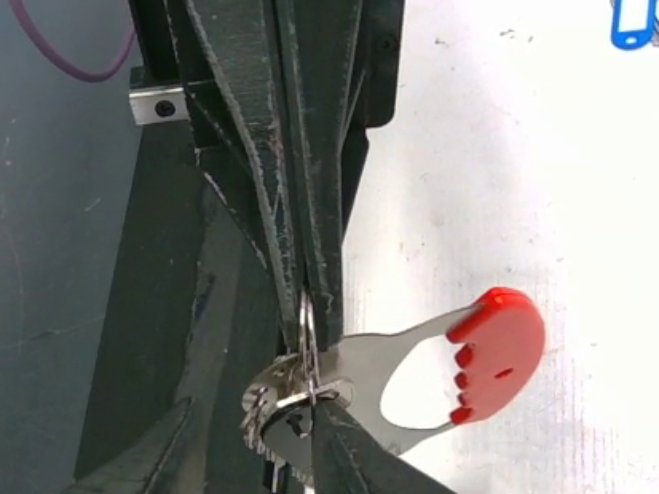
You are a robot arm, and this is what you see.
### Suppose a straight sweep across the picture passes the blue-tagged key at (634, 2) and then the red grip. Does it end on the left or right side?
left

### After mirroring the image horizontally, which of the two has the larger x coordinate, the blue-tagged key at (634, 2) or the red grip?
the red grip

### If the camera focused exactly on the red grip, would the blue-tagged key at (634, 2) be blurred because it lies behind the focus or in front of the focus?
behind the focus

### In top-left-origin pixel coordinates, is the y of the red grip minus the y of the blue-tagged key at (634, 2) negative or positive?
positive

